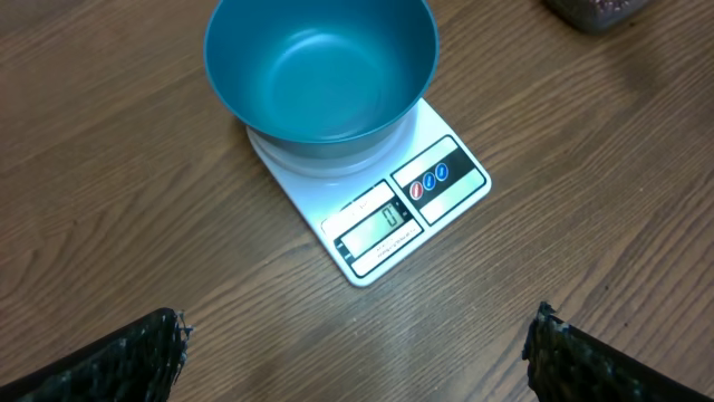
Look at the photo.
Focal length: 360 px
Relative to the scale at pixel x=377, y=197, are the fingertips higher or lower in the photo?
lower
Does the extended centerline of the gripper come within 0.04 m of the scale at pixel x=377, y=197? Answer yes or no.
no
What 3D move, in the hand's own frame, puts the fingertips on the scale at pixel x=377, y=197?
0.016 m to the right, 0.058 m down, 0.204 m forward
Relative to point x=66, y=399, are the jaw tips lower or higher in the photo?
higher
